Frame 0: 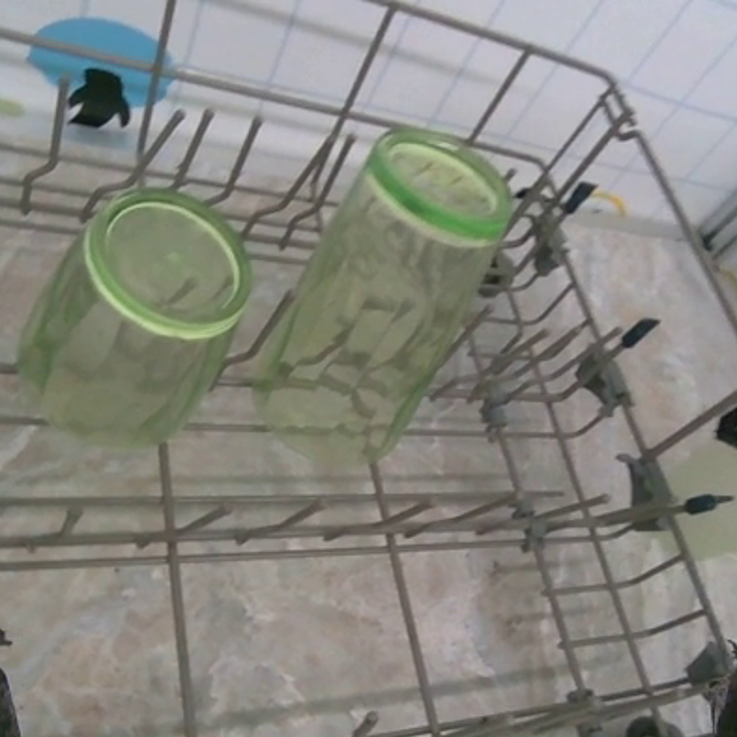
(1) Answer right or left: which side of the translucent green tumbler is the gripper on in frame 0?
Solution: right
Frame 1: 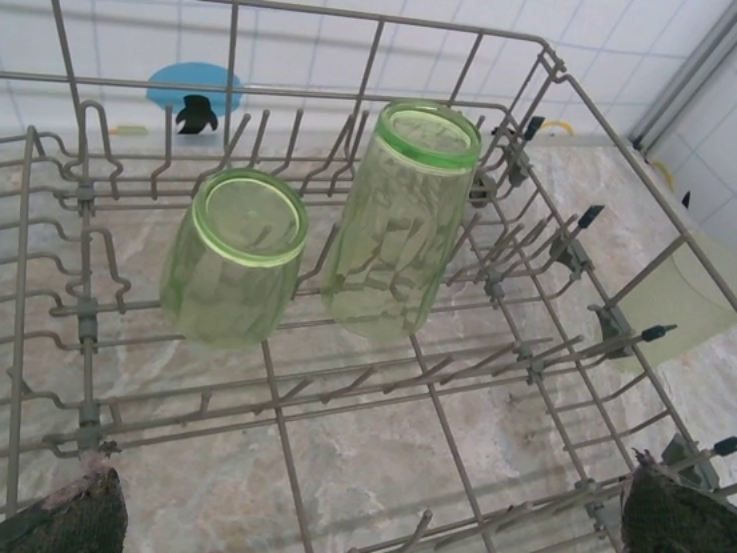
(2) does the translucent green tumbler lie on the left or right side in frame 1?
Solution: left
